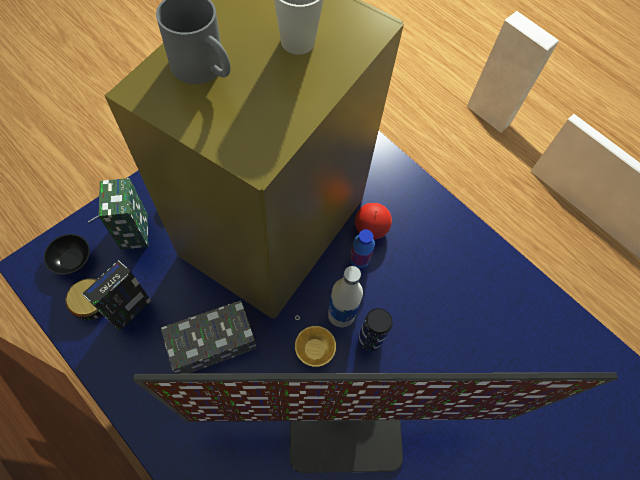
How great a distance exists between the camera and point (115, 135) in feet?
7.369

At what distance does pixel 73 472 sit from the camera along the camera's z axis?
113.9 centimetres

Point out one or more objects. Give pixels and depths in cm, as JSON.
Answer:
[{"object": "box", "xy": [117, 295], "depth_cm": 104.0}]

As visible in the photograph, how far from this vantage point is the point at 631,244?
6.877ft

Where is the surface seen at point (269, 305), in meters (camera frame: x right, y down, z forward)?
(-0.102, 0.132, 1.096)

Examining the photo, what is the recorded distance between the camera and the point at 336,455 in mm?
1046

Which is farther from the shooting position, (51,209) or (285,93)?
(51,209)

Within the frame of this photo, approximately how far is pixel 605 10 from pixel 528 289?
2.173 m

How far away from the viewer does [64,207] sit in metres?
2.090

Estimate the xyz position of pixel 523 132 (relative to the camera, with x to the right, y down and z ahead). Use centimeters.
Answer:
(88.4, -46.7, 235.6)

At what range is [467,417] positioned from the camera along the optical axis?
958mm

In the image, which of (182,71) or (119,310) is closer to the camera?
(182,71)

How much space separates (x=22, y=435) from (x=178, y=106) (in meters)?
0.726

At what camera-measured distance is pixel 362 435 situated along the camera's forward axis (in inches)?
41.91

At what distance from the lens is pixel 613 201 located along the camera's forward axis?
2.033 meters

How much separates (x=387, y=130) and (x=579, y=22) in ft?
3.960

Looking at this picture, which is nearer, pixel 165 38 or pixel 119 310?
pixel 165 38

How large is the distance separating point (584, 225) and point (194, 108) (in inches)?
74.32
